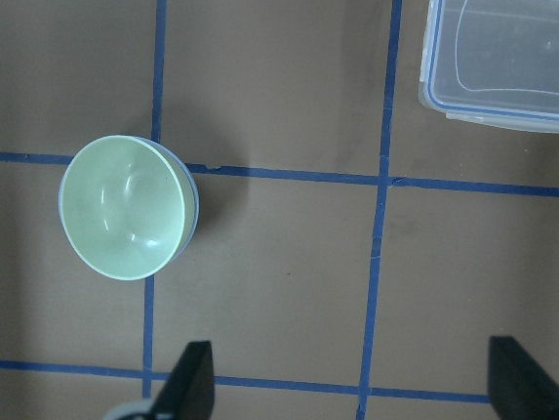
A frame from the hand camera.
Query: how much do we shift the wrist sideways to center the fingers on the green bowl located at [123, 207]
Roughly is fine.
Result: 0.22m left.
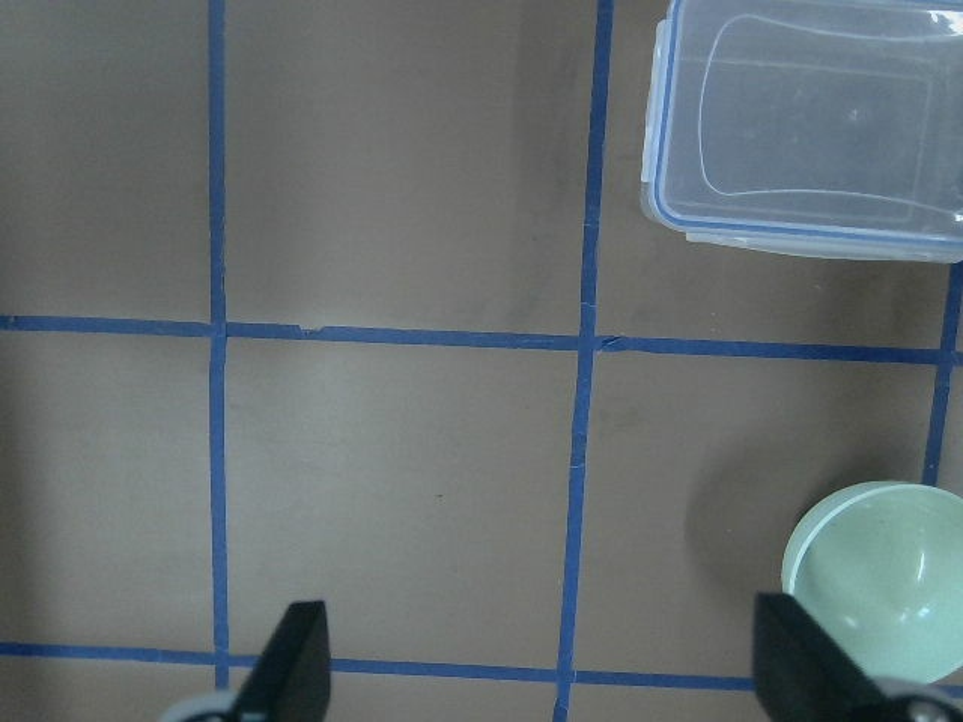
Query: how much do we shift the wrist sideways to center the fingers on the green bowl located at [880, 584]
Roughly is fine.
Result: 0.26m right.
